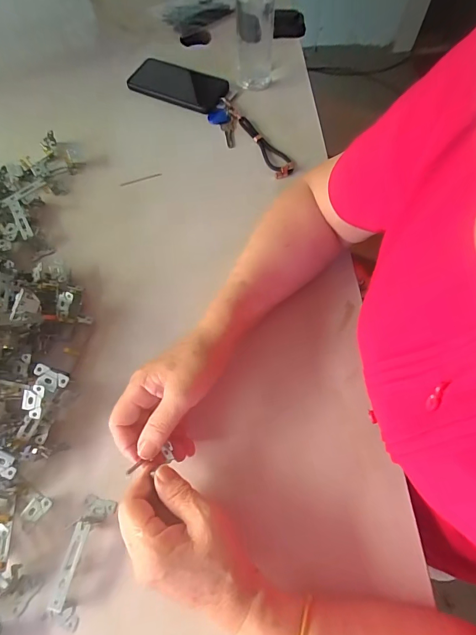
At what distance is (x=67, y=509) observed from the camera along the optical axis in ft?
1.160

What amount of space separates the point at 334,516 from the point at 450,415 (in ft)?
0.571

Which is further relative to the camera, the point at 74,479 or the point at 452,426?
the point at 74,479

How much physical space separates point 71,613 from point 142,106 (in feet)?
2.281

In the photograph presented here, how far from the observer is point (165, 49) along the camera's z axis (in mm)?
671

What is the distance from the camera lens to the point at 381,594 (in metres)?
0.310

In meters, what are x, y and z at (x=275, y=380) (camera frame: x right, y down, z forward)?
(0.041, 0.068, 0.385)

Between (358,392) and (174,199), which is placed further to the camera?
(174,199)

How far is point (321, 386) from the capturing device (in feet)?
1.281

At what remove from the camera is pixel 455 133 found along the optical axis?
232 millimetres

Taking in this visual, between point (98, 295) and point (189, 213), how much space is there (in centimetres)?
18.2

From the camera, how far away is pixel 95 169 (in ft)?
1.758

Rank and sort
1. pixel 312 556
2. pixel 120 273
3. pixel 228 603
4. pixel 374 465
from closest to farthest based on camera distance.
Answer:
pixel 228 603, pixel 312 556, pixel 374 465, pixel 120 273

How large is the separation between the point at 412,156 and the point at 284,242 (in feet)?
0.504

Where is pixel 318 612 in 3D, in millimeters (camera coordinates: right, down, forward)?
(63, 231, 276)

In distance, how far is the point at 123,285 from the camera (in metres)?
0.460

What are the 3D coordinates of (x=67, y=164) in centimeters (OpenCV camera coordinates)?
(-25.8, -23.0, 53.3)

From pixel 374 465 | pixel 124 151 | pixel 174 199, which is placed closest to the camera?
pixel 374 465

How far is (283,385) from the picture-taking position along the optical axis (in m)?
0.385

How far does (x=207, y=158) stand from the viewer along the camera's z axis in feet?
1.826

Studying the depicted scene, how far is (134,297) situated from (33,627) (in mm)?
338

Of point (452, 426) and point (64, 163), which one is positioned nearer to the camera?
point (452, 426)

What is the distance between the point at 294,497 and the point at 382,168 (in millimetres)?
320
